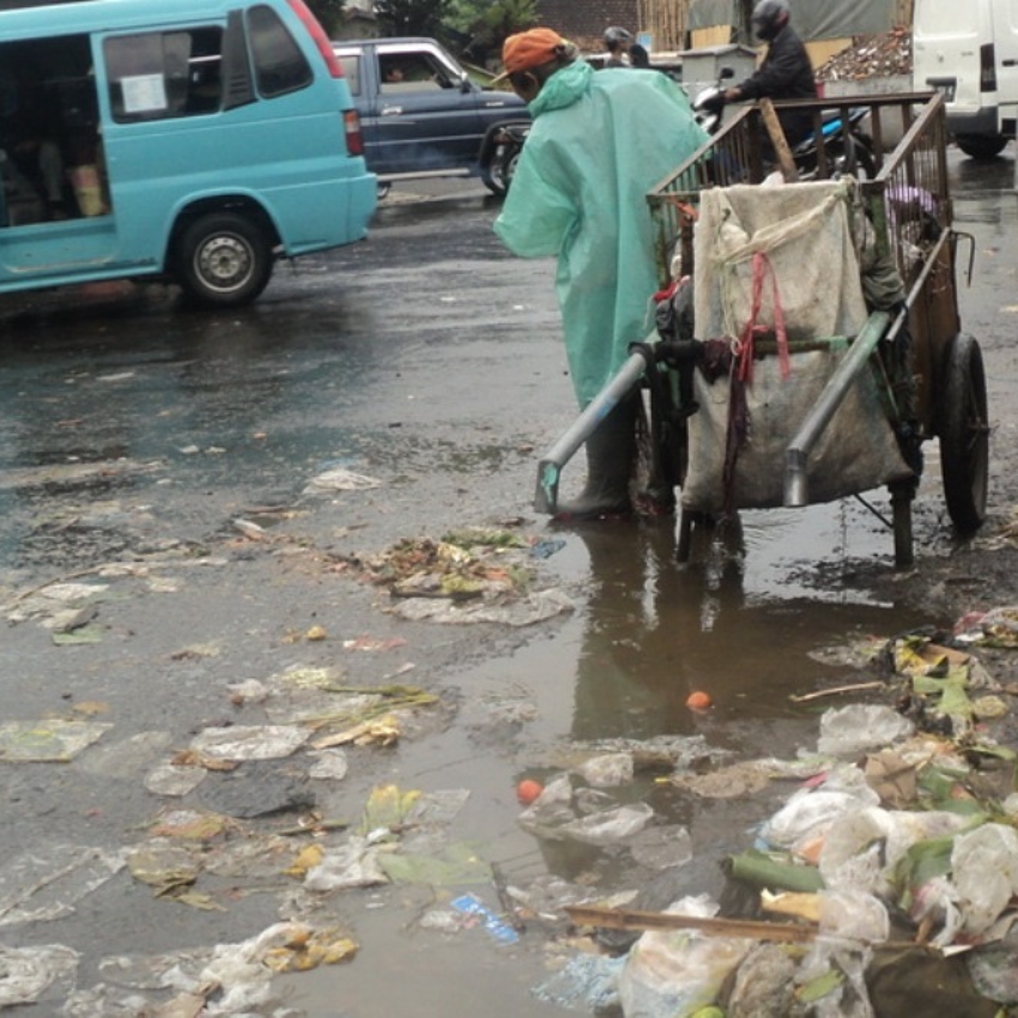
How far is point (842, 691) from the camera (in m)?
4.730
